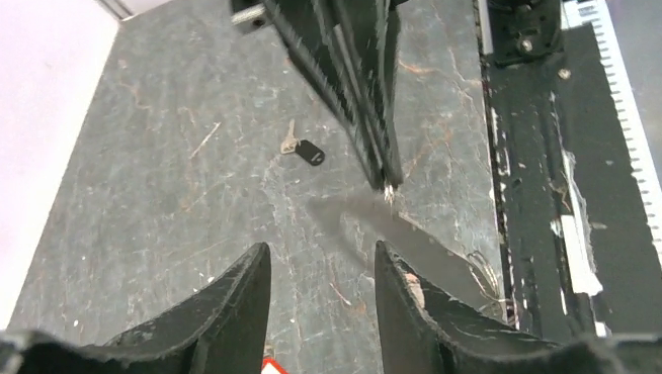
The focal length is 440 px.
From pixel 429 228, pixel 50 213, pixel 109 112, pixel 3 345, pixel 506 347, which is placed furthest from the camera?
pixel 109 112

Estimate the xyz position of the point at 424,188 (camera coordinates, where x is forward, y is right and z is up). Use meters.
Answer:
(0.464, 0.099, -0.002)

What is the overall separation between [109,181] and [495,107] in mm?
580

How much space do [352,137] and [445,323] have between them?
0.287 ft

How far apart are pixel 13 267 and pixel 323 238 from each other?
1.786 ft

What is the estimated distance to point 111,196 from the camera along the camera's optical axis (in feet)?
2.214

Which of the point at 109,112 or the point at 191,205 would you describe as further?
the point at 109,112

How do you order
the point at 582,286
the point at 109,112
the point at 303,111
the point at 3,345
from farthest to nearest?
1. the point at 109,112
2. the point at 303,111
3. the point at 582,286
4. the point at 3,345

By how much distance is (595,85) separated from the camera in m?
0.436

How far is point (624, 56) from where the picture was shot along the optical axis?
43.8 centimetres

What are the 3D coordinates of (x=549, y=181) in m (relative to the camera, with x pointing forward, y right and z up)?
(0.414, 0.206, 0.005)

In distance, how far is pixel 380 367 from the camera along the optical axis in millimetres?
401

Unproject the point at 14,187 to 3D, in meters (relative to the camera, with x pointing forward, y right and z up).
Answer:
(0.711, -0.523, -0.001)

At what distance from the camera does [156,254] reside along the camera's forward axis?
0.581 metres

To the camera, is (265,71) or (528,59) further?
(265,71)

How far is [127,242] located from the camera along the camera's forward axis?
615 mm

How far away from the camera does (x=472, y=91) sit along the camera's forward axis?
19.46 inches

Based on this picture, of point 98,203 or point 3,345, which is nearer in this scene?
point 3,345

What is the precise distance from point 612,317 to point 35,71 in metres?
0.918

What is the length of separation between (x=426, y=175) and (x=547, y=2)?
0.238m

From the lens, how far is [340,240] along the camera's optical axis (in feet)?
1.567

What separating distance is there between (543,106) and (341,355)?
1.058ft

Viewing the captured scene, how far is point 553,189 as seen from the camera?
40.9cm
